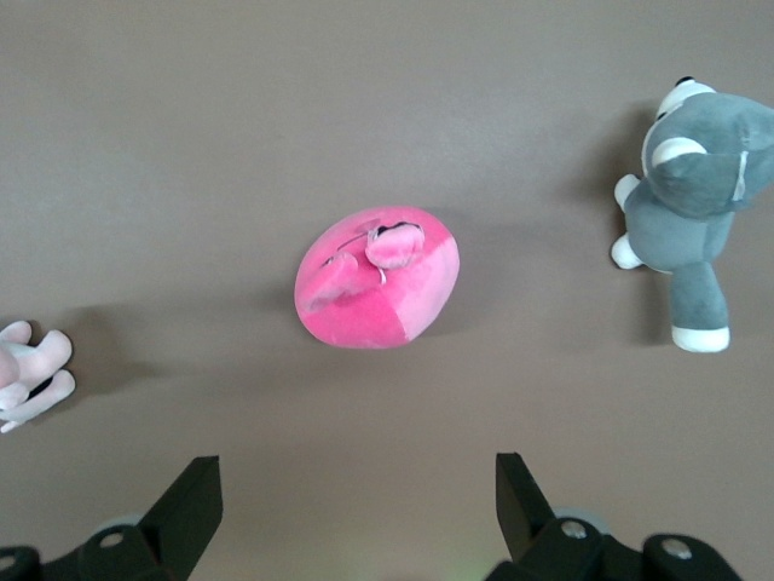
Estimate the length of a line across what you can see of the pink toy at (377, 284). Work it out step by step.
Real size: about 14.5 cm
Endpoints: (377, 207), (377, 347)
Size in the image = 347 - 207 = 140 px
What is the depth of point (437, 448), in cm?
62.6
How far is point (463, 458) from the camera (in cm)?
62.7
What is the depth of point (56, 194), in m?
0.583
